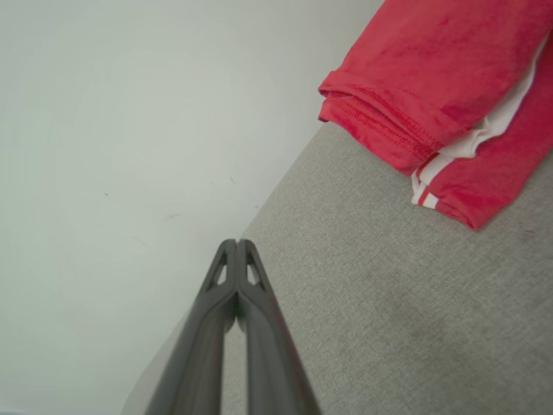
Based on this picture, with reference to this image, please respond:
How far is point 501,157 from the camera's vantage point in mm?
143

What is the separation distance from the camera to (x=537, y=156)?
13.8 centimetres

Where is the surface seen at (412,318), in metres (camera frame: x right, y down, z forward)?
(0.073, 0.061, 0.164)

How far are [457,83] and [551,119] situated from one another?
4.2 cm

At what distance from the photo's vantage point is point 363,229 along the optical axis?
0.717 ft

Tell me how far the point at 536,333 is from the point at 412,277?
0.191 feet

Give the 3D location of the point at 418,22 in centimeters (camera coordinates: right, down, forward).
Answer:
(7.9, -10.3, 16.6)

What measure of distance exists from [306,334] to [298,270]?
0.057 metres

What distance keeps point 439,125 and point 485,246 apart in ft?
0.211

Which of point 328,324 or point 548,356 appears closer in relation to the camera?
point 548,356

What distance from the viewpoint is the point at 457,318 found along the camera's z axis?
14.8 cm

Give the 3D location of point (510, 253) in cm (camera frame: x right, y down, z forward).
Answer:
(10.8, 2.2, 14.4)

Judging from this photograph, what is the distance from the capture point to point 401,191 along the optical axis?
20.2 centimetres

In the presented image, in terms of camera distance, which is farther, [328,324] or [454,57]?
[328,324]

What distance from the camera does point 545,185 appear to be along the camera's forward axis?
142 millimetres

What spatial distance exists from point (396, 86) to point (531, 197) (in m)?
0.085

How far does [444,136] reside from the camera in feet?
0.477

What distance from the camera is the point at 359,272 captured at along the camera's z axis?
0.677 ft

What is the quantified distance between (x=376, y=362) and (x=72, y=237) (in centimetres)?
51.3

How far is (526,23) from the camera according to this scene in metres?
0.126

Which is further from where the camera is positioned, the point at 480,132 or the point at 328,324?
the point at 328,324
